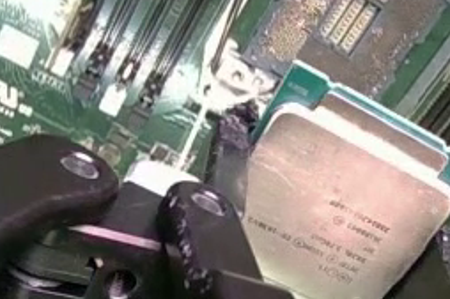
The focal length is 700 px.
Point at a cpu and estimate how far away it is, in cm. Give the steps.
Position in the image: (353, 188)
Opposite edges: (250, 153), (422, 252)
Size in pixels = sqrt((422 - 250)^2 + (252 - 153)^2) = 198 px
Physical size ≈ 4.3 cm
Depth = focal length * physical size / size in pixels = 700 * 4.3 / 198 = 15.2 cm
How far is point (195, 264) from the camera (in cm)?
9.7
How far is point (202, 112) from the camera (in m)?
0.26
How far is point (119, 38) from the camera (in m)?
0.24
